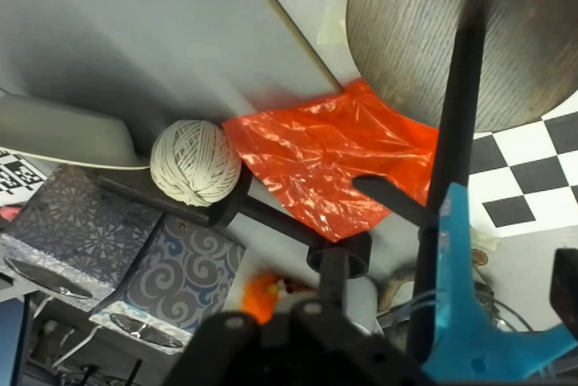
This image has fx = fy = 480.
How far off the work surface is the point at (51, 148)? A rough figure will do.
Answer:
It's 9 centimeters up.
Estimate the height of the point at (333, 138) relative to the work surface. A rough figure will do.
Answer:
Its height is 3 centimeters.
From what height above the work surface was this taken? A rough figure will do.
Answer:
The camera is at 30 centimeters.
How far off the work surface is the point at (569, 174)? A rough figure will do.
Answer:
It's 0 centimeters up.
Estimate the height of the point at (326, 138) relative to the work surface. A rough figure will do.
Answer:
Its height is 3 centimeters.
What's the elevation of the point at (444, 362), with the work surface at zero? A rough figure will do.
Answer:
Its height is 25 centimeters.
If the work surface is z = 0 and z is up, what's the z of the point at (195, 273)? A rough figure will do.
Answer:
It's 7 centimeters up.
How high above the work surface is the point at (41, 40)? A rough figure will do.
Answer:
Its height is 0 centimeters.
